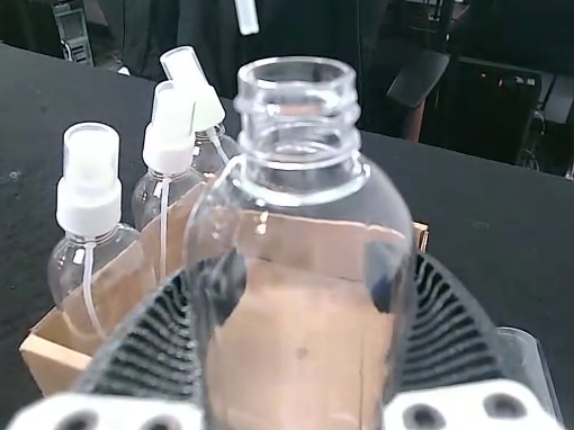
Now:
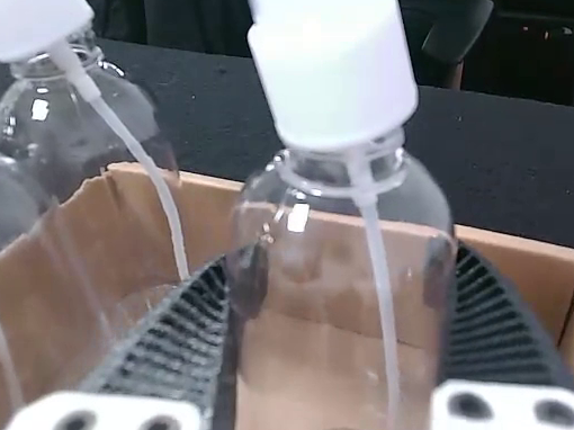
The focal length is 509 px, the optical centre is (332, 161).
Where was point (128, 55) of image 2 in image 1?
hidden
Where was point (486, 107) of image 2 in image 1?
[409, 143]
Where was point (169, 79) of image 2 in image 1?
hidden
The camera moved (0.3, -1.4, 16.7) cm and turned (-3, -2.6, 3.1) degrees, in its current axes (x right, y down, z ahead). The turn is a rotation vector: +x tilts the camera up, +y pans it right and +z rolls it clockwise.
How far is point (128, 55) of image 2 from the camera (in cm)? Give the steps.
In image 1: hidden, so can't triangulate
Depth ~ 34.5 cm
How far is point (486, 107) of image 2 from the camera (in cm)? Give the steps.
In image 1: (409, 143)
Lens distortion: small
Without the rotation = (409, 143) rotated by (3, 2.6, -3.1) degrees = (431, 111)
Disparity in x = 431 - 486 = -55 px
Pixels from centre = 431 - 332 = 99 px
Depth = (focal length * move right - pixels from centre * move ahead) / disparity = (509 * 0.3 - 99 * 16.7) / (-55) = (152.7 - 1653.3) / (-55) = -1500.6 / (-55) = 27.3 cm
